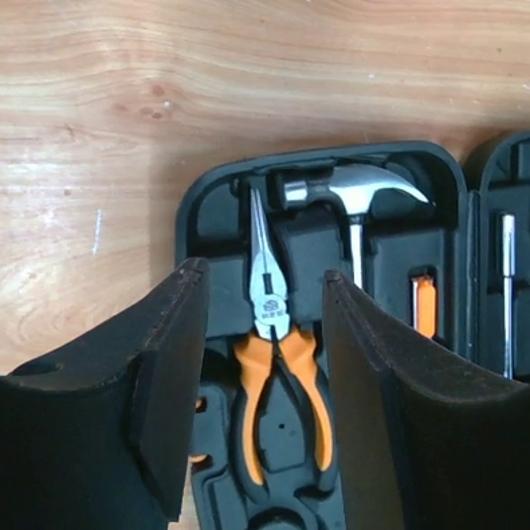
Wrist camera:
Splitting the picture with one vertical line so the small screwdriver located at (423, 302) and the pliers located at (278, 354) land on different sides, which side gets the small screwdriver located at (423, 302): right or left? Right.
Tapping the small screwdriver located at (423, 302) on its right side as the camera sees it: will that move the small screwdriver located at (423, 302) away from the pliers located at (278, 354)? No.
For the hammer located at (352, 184) to come early in a sideways sweep across the picture, which side should the sweep start on, left or right? Right.
Which way should the hammer located at (352, 184) be pushed to move it toward the middle of the photo, left or right? Left.
